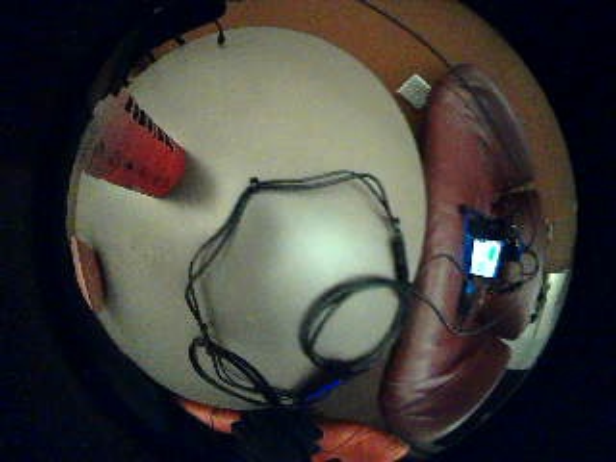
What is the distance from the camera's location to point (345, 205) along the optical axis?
0.19m

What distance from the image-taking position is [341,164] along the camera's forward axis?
189 mm

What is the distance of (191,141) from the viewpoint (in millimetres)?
138

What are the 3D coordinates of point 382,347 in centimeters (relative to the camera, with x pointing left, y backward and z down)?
(-12.4, -19.0, 22.5)

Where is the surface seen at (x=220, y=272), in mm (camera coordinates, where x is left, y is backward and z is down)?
(107, -145, 58)

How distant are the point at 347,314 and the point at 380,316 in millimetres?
66

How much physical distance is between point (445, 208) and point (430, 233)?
6.0cm

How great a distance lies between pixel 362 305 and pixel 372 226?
12.0cm

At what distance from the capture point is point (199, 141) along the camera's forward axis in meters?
0.14

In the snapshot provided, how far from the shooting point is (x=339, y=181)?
17.4 cm

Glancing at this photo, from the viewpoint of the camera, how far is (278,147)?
0.550 feet

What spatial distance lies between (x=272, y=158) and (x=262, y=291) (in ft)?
0.53

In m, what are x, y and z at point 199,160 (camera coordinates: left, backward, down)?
(0.140, -0.141, -0.077)

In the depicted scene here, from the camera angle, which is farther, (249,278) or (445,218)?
(445,218)

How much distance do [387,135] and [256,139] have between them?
218 mm

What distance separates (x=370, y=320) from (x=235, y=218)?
0.24 meters

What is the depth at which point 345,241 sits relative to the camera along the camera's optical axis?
0.625ft

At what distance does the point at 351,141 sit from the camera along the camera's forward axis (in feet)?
0.64

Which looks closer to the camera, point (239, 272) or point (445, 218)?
point (239, 272)

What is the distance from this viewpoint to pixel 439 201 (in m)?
0.22

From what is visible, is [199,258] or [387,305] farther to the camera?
[387,305]
